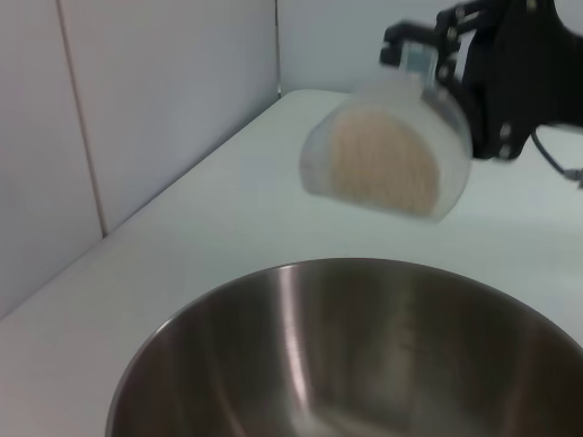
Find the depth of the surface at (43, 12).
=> 48.1 cm
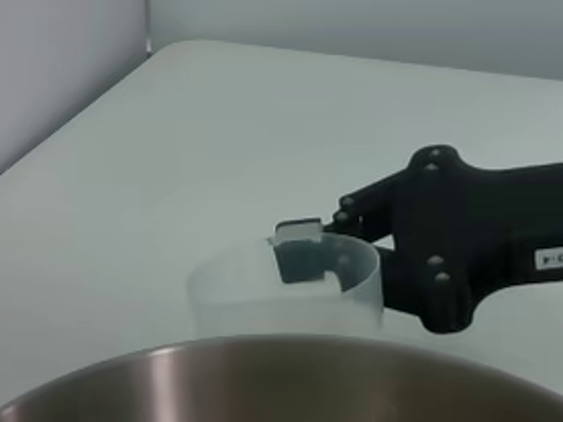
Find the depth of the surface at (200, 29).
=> 90.1 cm
